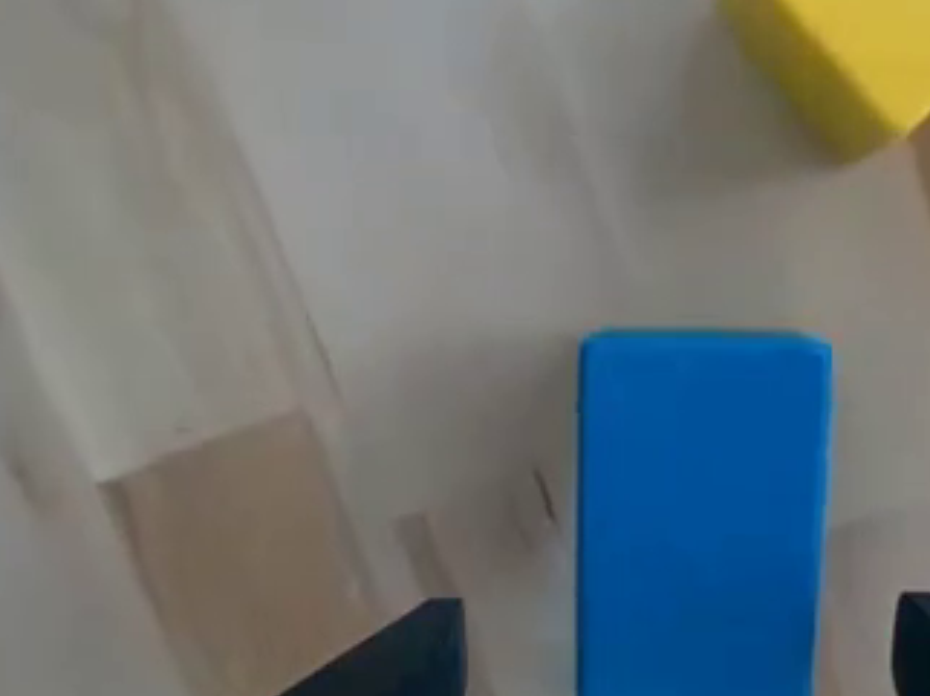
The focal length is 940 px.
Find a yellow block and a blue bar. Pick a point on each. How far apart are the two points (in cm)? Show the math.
Yellow block: pixel (896, 21), depth ~ 10.1 cm
Blue bar: pixel (703, 564), depth ~ 11.4 cm
Gap across the image ~ 6.3 cm
Depth gap = 11.4 - 10.1 = 1.3 cm
Total distance = sqrt(gap across the image**2 + depth gap**2) = sqrt(6.3**2 + 1.3**2) = 6.4 cm
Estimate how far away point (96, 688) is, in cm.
15.9
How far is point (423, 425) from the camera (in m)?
0.146
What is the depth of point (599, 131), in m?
0.135
